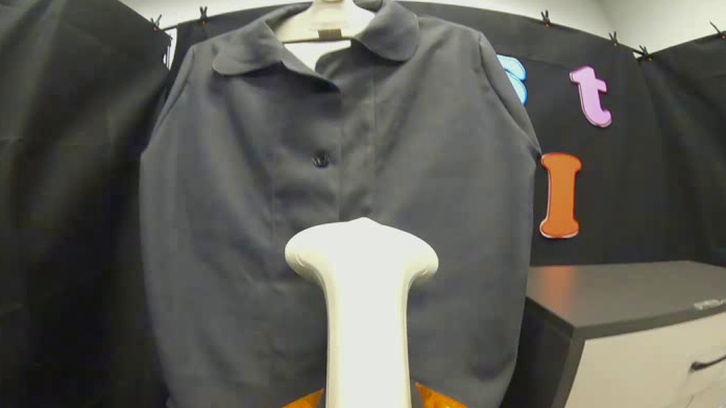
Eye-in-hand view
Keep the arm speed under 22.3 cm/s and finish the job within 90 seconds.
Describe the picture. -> A white T-shaped tool that looks like a garment steamer is held up in front of a dark grey collared shirt on a hanger, with black curtains, colourful letters and a cabinet behind.
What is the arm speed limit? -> The arm speed limit is 22.3 cm/s.
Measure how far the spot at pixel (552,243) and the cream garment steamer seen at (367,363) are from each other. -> 1.161 m.
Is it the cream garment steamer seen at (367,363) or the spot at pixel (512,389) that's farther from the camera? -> The spot at pixel (512,389).
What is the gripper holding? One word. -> Steamer
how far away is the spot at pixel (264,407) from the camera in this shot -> 0.315 m.
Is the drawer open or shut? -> The drawer is shut.
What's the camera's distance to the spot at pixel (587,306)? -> 0.305 m.
